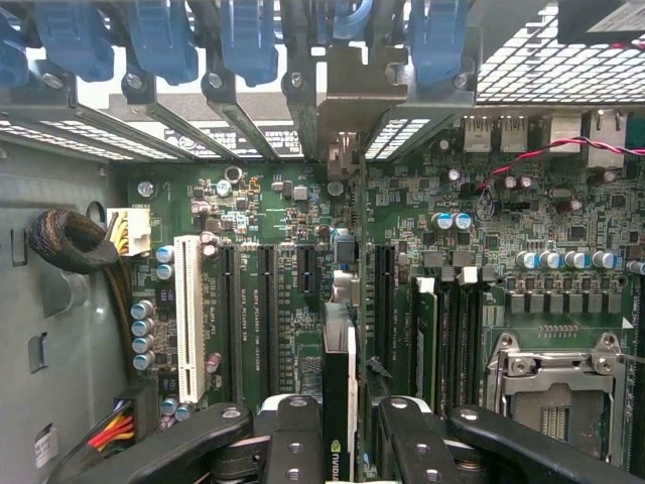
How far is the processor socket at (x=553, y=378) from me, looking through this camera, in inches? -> 8.3 inches
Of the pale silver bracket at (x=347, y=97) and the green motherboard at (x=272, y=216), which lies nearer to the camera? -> the pale silver bracket
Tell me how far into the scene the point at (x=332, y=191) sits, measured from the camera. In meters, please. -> 0.207 meters
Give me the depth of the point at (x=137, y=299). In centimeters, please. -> 21.2 centimeters
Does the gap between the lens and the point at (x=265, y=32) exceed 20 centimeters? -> no
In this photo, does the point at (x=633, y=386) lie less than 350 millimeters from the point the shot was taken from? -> yes
